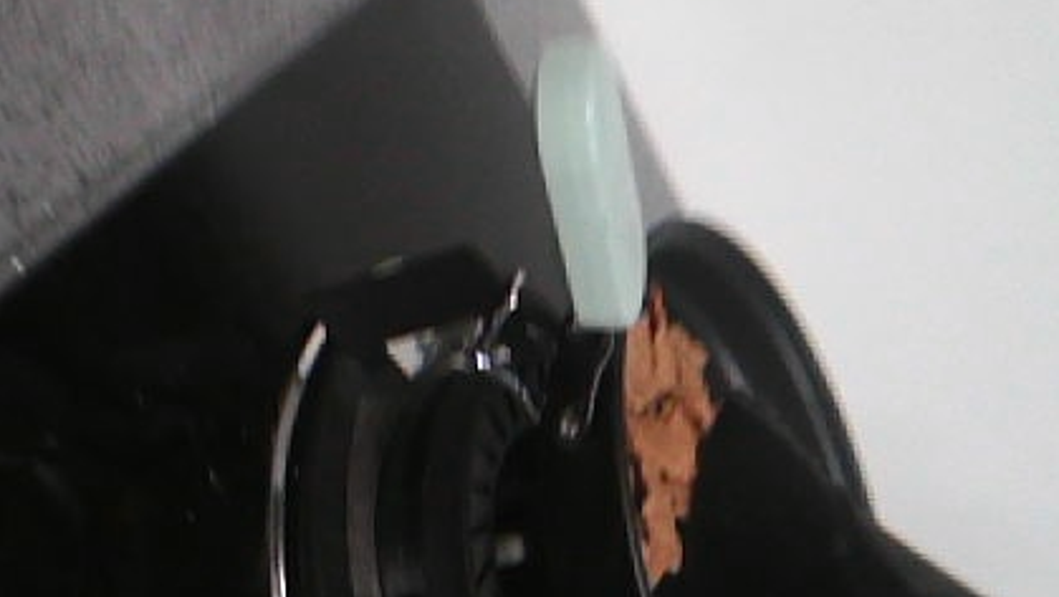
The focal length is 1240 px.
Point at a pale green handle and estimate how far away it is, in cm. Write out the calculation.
Pixel: (582, 137)
Endpoints: (567, 38), (614, 328)
Size in the image = √((614 − 567)² + (328 − 38)²) = 294 px
True size ≈ 5.6 cm
Depth = focal length × true size / size in the image = 1240 × 5.6 / 294 = 23.6 cm
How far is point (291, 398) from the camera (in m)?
0.315
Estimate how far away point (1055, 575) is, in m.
0.594
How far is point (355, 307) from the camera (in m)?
0.298
